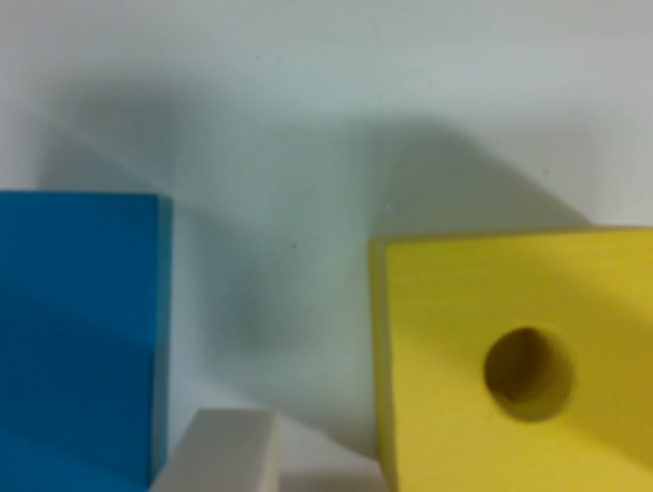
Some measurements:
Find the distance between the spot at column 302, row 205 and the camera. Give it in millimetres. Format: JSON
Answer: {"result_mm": 175}
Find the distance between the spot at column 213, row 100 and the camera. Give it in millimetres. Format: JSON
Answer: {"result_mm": 174}
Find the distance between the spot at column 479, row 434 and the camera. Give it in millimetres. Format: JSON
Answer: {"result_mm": 149}
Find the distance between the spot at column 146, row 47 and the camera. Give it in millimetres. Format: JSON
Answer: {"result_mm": 172}
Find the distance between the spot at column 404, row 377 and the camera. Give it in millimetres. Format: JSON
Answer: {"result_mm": 148}
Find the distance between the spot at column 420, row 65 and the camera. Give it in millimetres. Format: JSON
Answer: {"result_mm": 175}
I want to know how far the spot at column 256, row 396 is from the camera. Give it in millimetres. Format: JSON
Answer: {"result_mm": 177}
